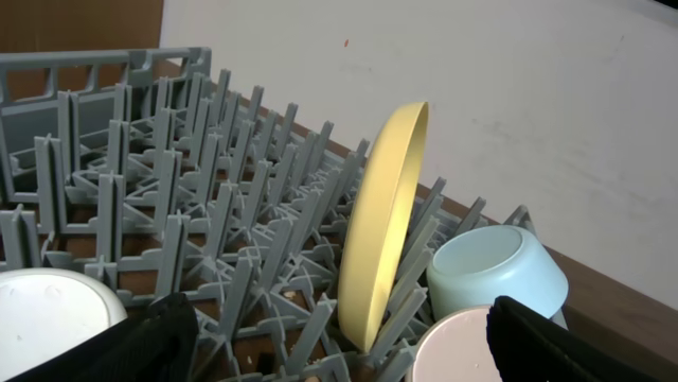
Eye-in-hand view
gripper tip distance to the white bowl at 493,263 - 21.7 cm.
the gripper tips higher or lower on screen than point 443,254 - Lower.
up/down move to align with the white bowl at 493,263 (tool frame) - 10.0 cm down.
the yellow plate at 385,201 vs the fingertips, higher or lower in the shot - Higher.
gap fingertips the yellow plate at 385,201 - 9.0 cm.
